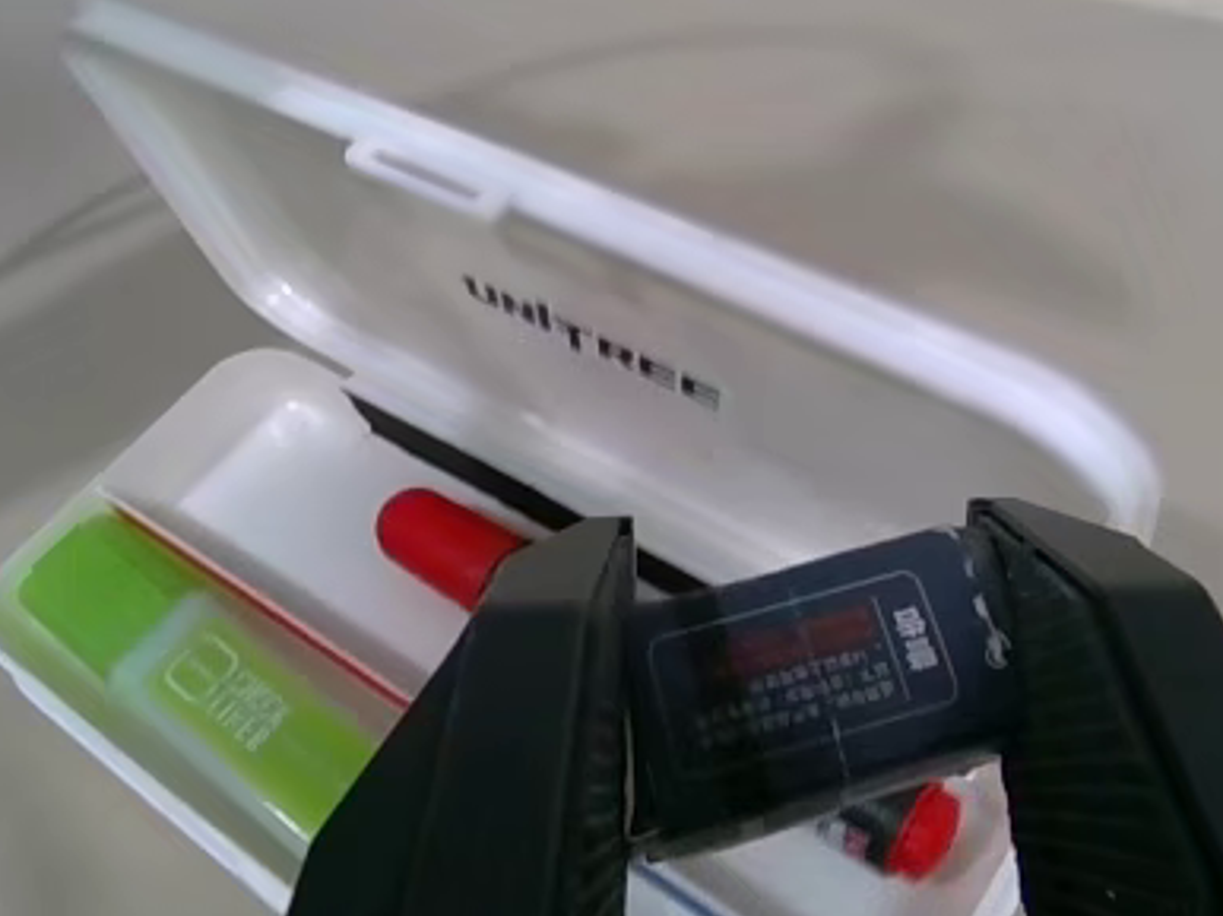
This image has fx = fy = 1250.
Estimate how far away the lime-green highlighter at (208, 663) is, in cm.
21.1
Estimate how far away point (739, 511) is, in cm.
22.0
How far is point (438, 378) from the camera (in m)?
0.257
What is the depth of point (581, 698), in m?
0.071
